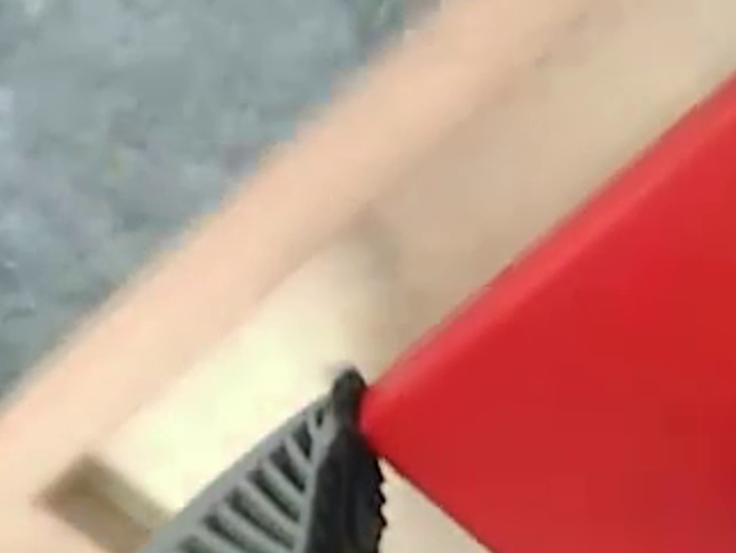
[request] camera to the red triangle at column 698, row 267 distance pls
Report lengths in millimetres.
[reply] That's 93mm.
[request] Find the distance between point column 342, row 28 and the camera. Report lengths in millimetres.
[reply] Maybe 97mm.
[request] What's the 3D distance the square wooden tray at column 468, row 69 to the red triangle at column 698, row 267? Report lengths in millimetres.
[reply] About 28mm apart.
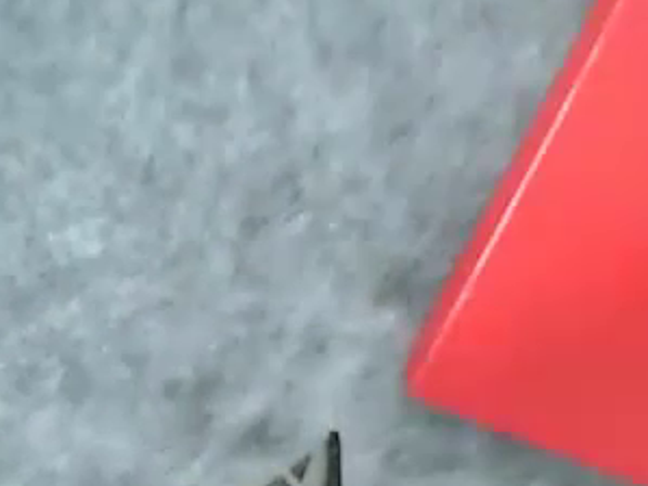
[request] camera to the red triangle at column 605, row 259 distance pls
Report lengths in millimetres.
[reply] That's 149mm.
[request] Find the distance between point column 558, row 198 and the camera. Report lengths in millimetres.
[reply] Maybe 146mm.
[request] What's the 3D distance point column 393, row 361 to the red triangle at column 605, row 259? Report lengths in millimetres.
[reply] About 36mm apart.
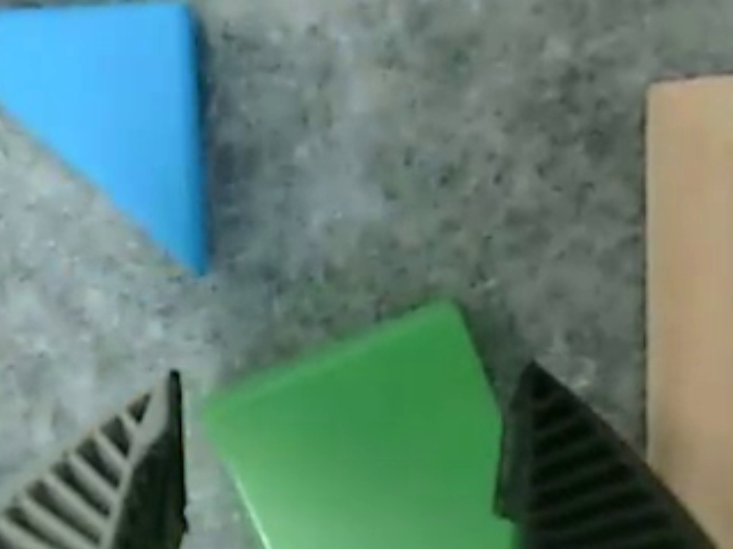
[request] camera to the light blue triangle at column 104, row 104 distance pls
Report lengths in millimetres.
[reply] That's 115mm.
[request] Find the distance between the green square at column 373, row 495 and the camera. Report lengths in millimetres.
[reply] Maybe 124mm.
[request] What's the 3D distance the green square at column 373, row 495 to the light blue triangle at column 104, row 104? Report lengths in millimetres.
[reply] About 55mm apart.
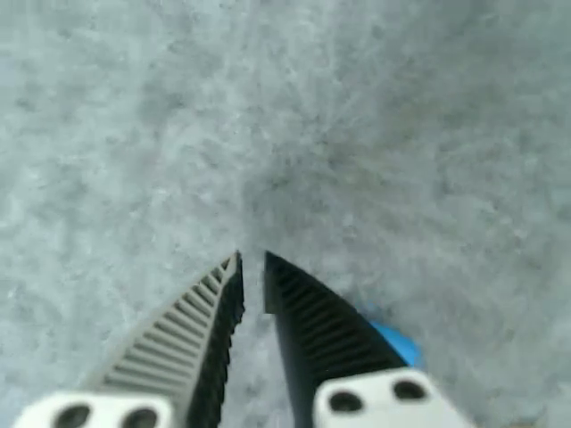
[request] camera to point column 470, row 394 distance pls
Report lengths in millimetres.
[reply] That's 156mm.
[request] Find the distance between point column 408, row 272 and the camera. Report lengths in millimetres.
[reply] Maybe 137mm.
[request] What's the 3D distance point column 553, row 68 to point column 393, row 225? Report lengths in millimetres.
[reply] About 63mm apart.
